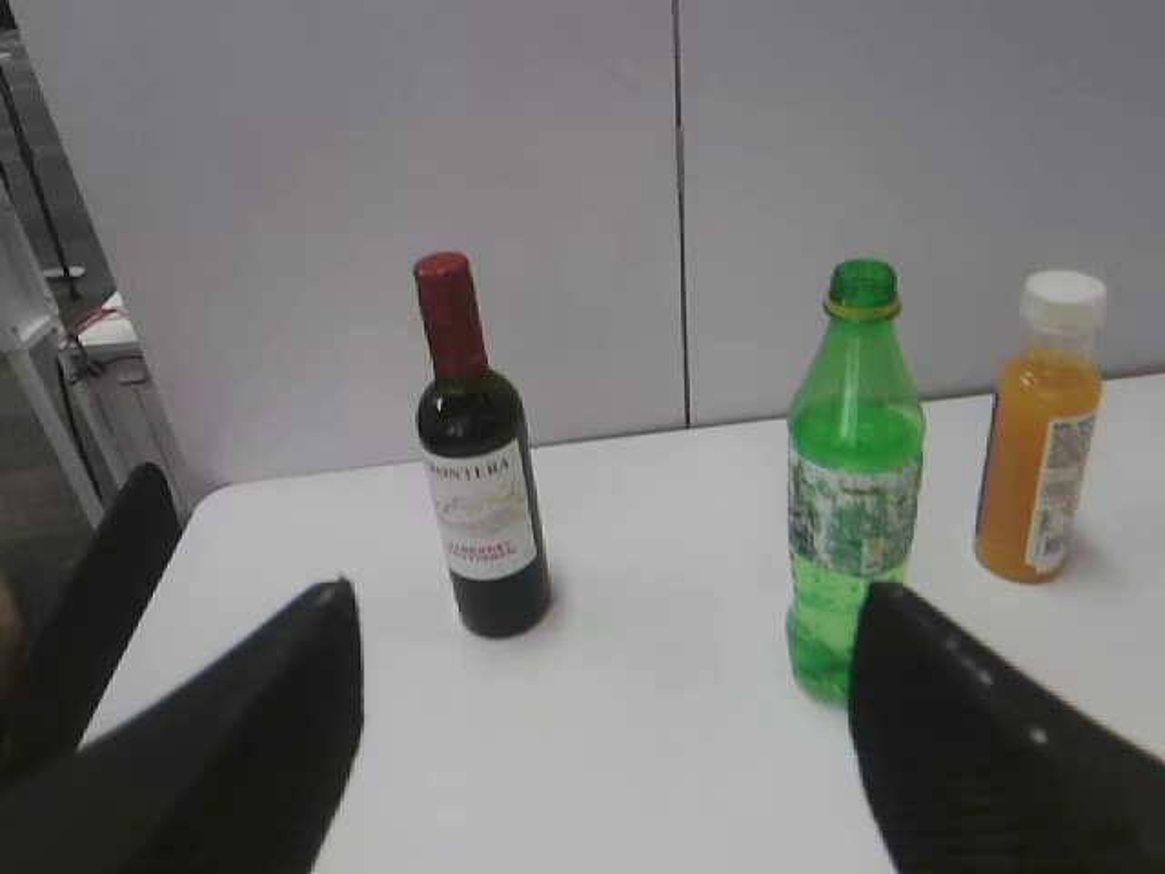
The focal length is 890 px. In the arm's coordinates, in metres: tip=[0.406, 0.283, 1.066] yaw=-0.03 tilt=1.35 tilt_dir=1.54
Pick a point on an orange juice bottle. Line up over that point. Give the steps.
Orange juice bottle: pixel (1049, 386)
Where the gripper would land: below the picture
Gap right in the picture ≈ 0.250 m
Gap up in the picture ≈ 0.339 m
Picture right, in the arm's axes = (cos(yaw), sin(yaw)) = (cos(-0.03), sin(-0.03)) = (1.000, -0.030)
Picture up, in the arm's axes = (-sin(yaw), cos(yaw)) = (0.030, 1.000)
Move = gap right × picture right + gap up × picture up = 0.250 × (1.000, -0.030) + 0.339 × (0.030, 1.000) = (0.260, 0.332) m
New position = tip + move = (0.406, 0.283) + (0.260, 0.332) = (0.666, 0.615) m
Length of the move = √(0.260² + 0.332²) = 0.422 m
Lined up to begin with (within 0.02 m)? 0.422 ≥ 0.02, so no
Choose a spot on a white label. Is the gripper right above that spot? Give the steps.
White label: pixel (479, 492)
Where the gripper would land: below the picture
Gap right in the picture ≈ -0.059 m
Gap up in the picture ≈ 0.308 m
Picture right, in the arm's axes = (cos(yaw), sin(yaw)) = (cos(-0.03), sin(-0.03)) = (1.000, -0.030)
Picture up, in the arm's axes = (-sin(yaw), cos(yaw)) = (0.030, 1.000)
Move = gap right × picture right + gap up × picture up = -0.059 × (1.000, -0.030) + 0.308 × (0.030, 1.000) = (-0.050, 0.310) m
New position = tip + move = (0.406, 0.283) + (-0.050, 0.310) = (0.356, 0.593) m
Length of the move = √((-0.050)² + 0.310²) = 0.314 m
Lined up (within 0.02 m)? 0.314 ≥ 0.02, so no
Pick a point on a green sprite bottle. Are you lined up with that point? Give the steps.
Green sprite bottle: pixel (856, 417)
Where the gripper would land: below the picture
Gap right in the picture ≈ 0.119 m
Gap up in the picture ≈ 0.251 m
Picture right, in the arm's axes = (cos(yaw), sin(yaw)) = (cos(-0.03), sin(-0.03)) = (1.000, -0.030)
Picture up, in the arm's axes = (-sin(yaw), cos(yaw)) = (0.030, 1.000)
Move = gap right × picture right + gap up × picture up = 0.119 × (1.000, -0.030) + 0.251 × (0.030, 1.000) = (0.127, 0.247) m
New position = tip + move = (0.406, 0.283) + (0.127, 0.247) = (0.533, 0.530) m
Length of the move = √(0.127² + 0.247²) = 0.278 m
Lined up (within 0.02 m)? 0.278 ≥ 0.02, so no
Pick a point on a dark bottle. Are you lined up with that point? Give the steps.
Dark bottle: pixel (470, 419)
Where the gripper would land: below the picture
Gap right in the picture ≈ -0.065 m
Gap up in the picture ≈ 0.320 m
Picture right, in the arm's axes = (cos(yaw), sin(yaw)) = (cos(-0.03), sin(-0.03)) = (1.000, -0.030)
Picture up, in the arm's axes = (-sin(yaw), cos(yaw)) = (0.030, 1.000)
Move = gap right × picture right + gap up × picture up = -0.065 × (1.000, -0.030) + 0.320 × (0.030, 1.000) = (-0.055, 0.322) m
New position = tip + move = (0.406, 0.283) + (-0.055, 0.322) = (0.351, 0.605) m
Length of the move = √((-0.055)² + 0.322²) = 0.327 m
Lined up (within 0.02 m)? 0.327 ≥ 0.02, so no
